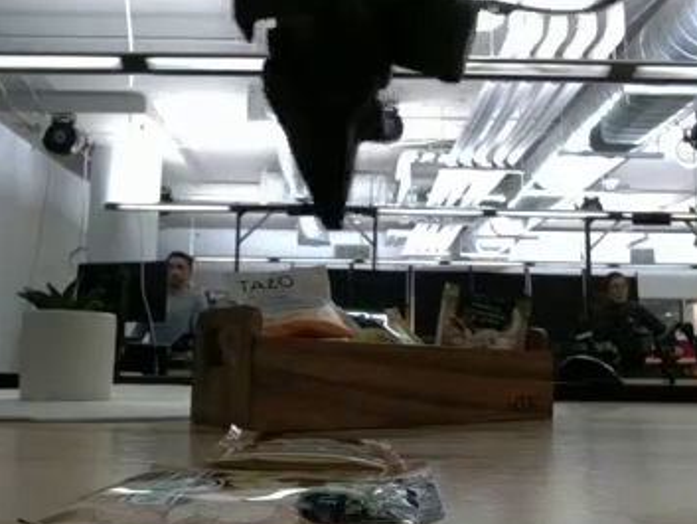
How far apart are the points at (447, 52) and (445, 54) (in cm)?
0.3
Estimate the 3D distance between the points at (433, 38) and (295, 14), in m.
0.085
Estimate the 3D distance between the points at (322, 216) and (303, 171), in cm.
2.6
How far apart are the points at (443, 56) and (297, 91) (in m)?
0.085
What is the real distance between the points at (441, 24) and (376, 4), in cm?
3.5
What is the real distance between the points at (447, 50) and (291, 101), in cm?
8.8
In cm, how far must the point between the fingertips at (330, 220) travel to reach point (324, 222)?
0.4
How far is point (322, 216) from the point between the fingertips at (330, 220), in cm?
0.6
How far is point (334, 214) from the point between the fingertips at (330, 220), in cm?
0.6
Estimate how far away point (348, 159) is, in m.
0.360
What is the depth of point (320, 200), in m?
0.349
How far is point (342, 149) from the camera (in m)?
0.342
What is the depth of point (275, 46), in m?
0.349
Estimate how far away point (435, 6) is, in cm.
33.3
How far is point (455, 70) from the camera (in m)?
0.371
